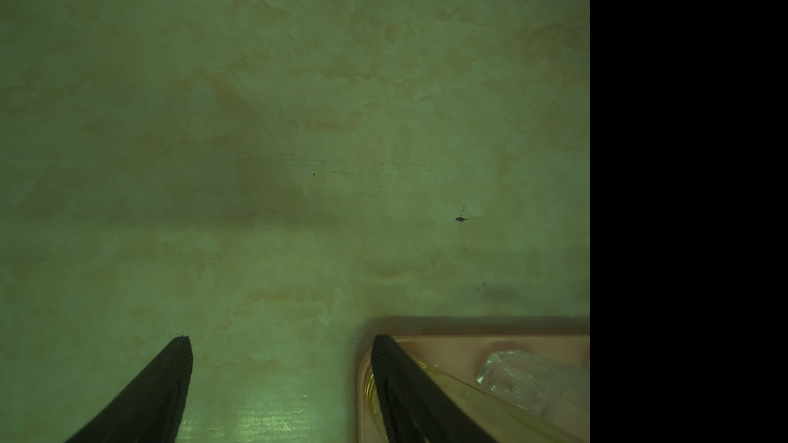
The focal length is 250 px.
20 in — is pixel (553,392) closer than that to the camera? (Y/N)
Y
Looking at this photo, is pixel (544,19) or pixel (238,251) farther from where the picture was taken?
pixel (544,19)
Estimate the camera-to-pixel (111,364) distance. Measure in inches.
7.3 in
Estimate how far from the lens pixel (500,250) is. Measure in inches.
9.5 in
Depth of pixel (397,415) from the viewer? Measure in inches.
3.3 in
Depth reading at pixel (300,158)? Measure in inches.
8.7 in
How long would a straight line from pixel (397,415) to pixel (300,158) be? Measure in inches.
7.1 in
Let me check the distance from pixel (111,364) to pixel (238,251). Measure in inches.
4.9 in
